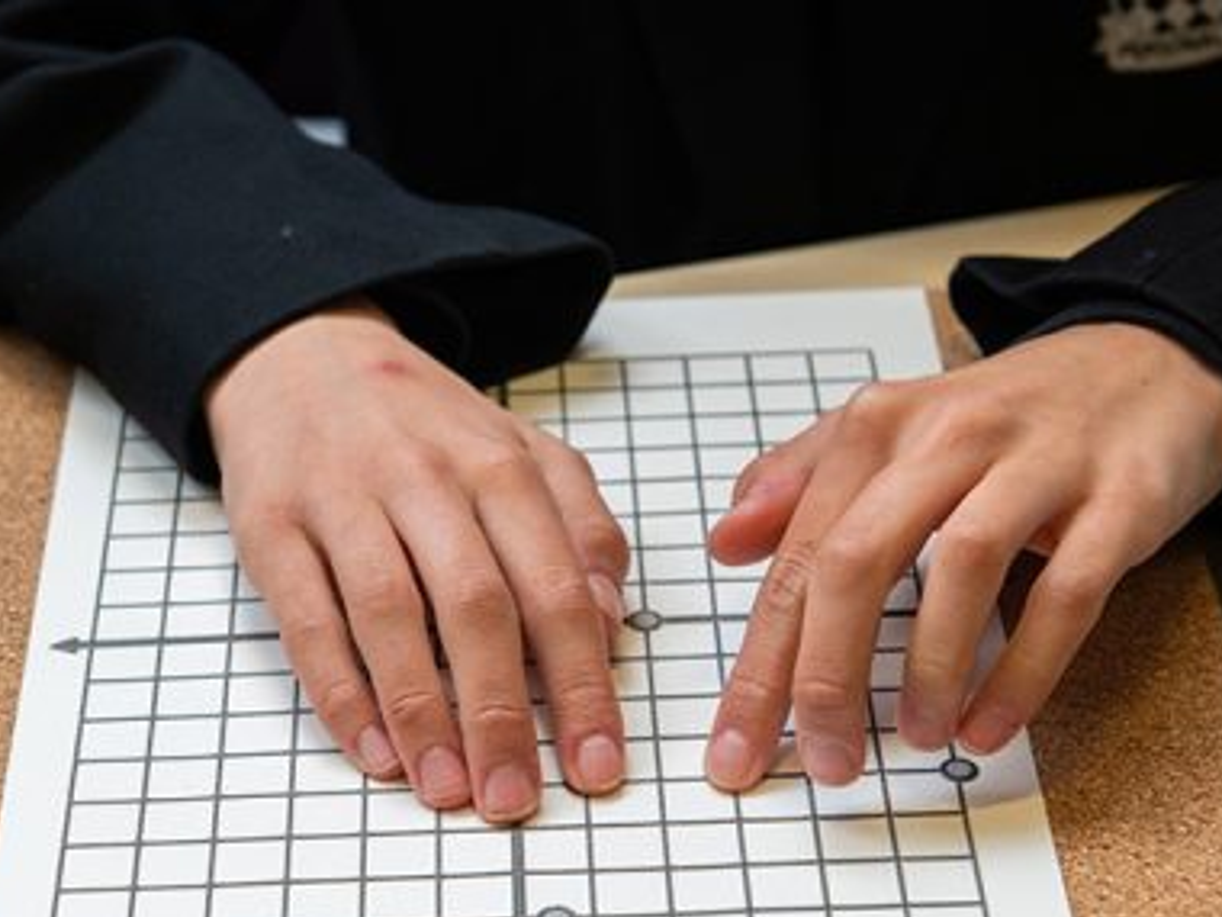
### Not the pixel distance, the real one: how far is the grid paper sheet at <448, 899> from the tactile graph board at <525, 892>? (Unit: cm)
1.6

